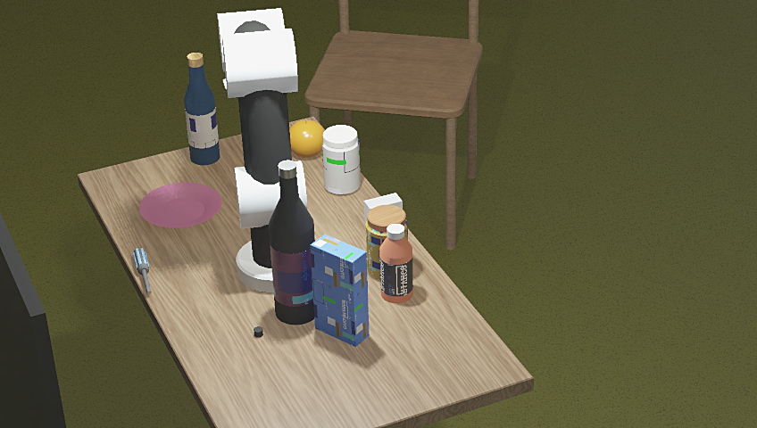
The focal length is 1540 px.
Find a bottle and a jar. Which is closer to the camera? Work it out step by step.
Bottle: pixel (291, 251), depth ≈ 255.9 cm
Jar: pixel (341, 160), depth ≈ 292.9 cm
Compare the depths: 255.9 < 292.9
Answer: bottle
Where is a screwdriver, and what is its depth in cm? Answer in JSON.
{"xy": [142, 267], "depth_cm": 276.4}
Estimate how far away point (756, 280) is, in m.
4.220
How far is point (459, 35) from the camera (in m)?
5.464
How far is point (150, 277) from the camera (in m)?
2.770
